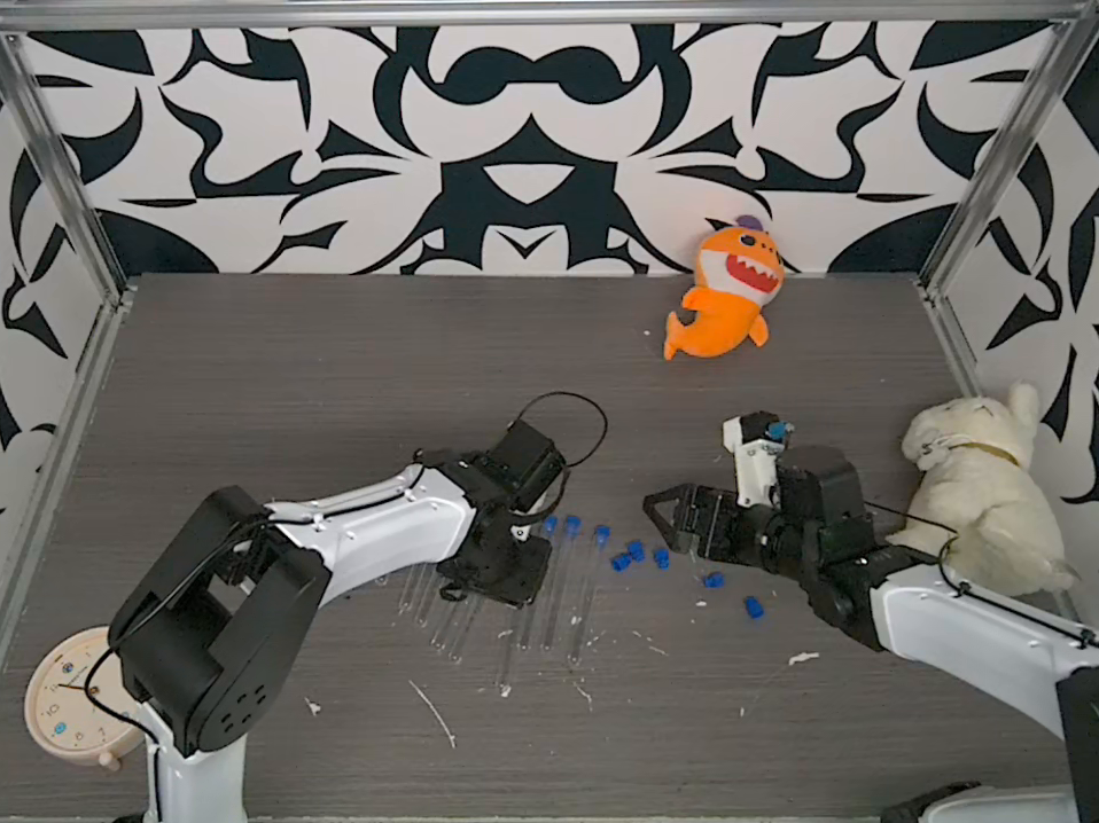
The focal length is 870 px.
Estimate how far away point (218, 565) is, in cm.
54.9
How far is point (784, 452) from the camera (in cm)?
74.8
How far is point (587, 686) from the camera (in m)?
0.877
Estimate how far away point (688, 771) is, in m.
0.820
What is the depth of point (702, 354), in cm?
113.2
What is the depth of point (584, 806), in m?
0.803
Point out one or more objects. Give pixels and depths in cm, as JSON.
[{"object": "orange shark plush toy", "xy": [738, 269], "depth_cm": 114.2}]
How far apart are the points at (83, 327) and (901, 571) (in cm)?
109.2
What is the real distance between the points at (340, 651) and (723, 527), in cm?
41.1
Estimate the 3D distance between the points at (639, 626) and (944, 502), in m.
0.336
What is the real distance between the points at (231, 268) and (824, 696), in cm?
94.8
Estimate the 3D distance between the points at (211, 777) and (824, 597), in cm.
46.6
